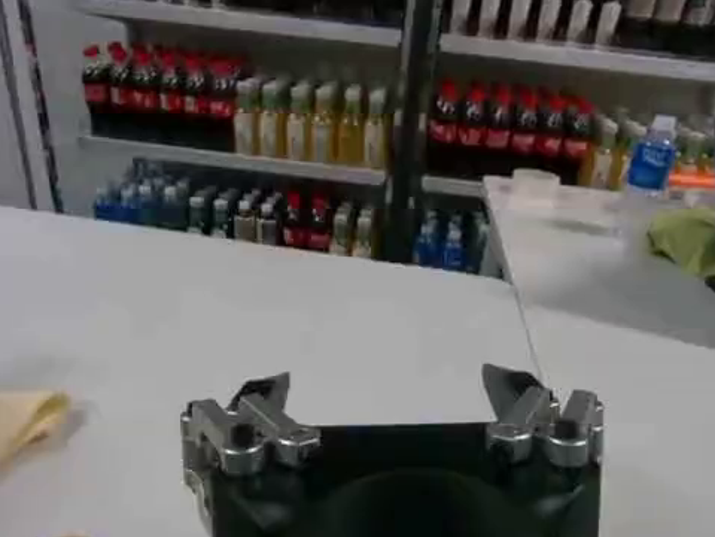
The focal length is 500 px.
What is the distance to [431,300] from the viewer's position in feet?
1.88

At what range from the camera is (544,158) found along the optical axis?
133.4 cm

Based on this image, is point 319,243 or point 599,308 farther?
point 319,243

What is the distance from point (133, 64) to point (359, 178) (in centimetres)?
69.6

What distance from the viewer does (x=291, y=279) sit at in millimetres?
587

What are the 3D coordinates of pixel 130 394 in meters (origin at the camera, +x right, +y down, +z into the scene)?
(-0.175, 0.097, 0.384)

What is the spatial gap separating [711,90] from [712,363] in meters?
1.40

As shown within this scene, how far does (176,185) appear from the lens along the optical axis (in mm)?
1545

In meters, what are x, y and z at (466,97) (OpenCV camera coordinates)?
(0.293, -0.454, 1.311)

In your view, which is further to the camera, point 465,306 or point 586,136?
point 586,136

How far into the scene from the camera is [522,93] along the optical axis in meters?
1.36

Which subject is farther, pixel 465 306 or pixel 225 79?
pixel 225 79

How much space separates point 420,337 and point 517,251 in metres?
0.32

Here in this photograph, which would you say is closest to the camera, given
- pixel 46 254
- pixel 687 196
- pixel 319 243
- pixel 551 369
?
pixel 551 369

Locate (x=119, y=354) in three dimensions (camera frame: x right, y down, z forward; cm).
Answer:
(-20.3, 7.3, 42.8)

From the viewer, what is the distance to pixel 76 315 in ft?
1.57

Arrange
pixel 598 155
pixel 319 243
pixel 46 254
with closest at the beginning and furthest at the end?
pixel 46 254 < pixel 598 155 < pixel 319 243

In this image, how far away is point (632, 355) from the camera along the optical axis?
1.638 ft

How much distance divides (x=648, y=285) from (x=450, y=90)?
0.82 metres

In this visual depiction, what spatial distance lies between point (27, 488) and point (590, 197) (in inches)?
43.52

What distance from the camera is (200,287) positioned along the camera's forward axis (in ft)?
1.80

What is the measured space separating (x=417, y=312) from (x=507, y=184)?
68.1 cm

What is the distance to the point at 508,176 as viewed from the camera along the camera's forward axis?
54.05 inches
